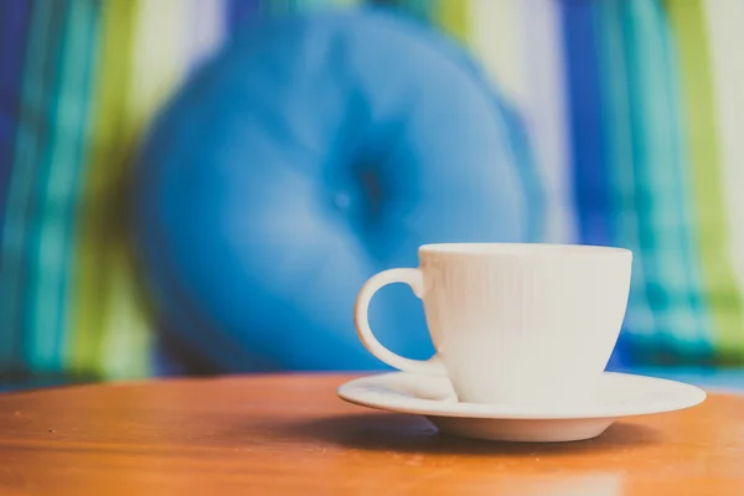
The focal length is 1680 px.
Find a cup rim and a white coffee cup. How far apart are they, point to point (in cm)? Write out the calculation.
Cup rim: pixel (521, 251), depth ≈ 73.2 cm
White coffee cup: pixel (511, 318), depth ≈ 67.1 cm
Gap across the image ≈ 2.8 cm
Depth gap = 73.2 − 67.1 = 6.1 cm
Straight-line distance = √(gap across the image² + depth gap²) = √(2.8² + 6.1²) = 6.7 cm
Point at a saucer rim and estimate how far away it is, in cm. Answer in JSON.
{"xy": [518, 413], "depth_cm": 63.6}
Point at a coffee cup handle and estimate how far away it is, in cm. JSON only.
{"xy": [367, 331], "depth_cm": 70.2}
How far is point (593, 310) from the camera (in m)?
0.68
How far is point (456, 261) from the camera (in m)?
0.68
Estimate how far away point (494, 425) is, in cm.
66.1
